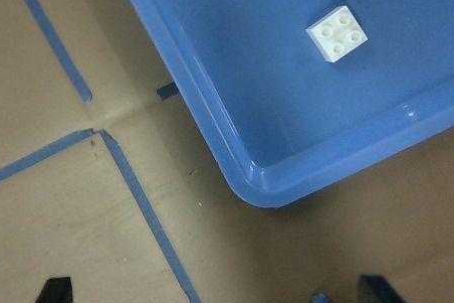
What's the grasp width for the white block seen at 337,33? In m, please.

0.035m.

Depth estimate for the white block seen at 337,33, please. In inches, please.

14.3in.

